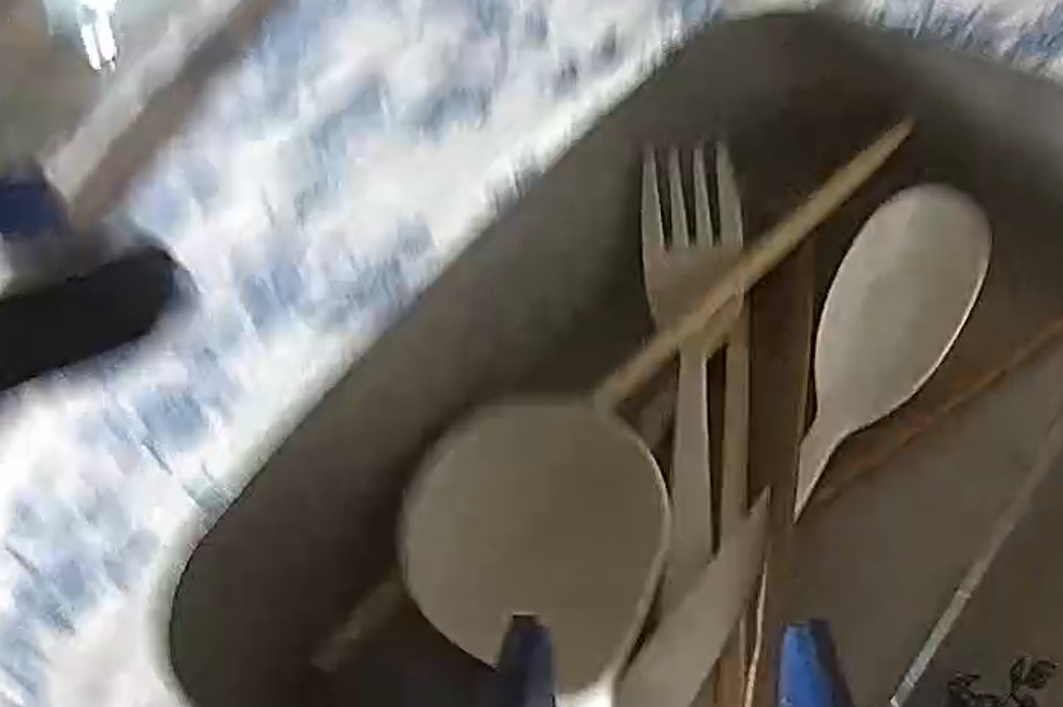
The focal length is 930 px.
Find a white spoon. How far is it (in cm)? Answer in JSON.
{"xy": [901, 296], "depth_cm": 20.7}
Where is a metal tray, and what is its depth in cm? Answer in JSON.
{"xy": [540, 304], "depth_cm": 21.2}
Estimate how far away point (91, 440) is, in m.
0.257
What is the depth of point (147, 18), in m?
0.436
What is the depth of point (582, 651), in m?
0.172
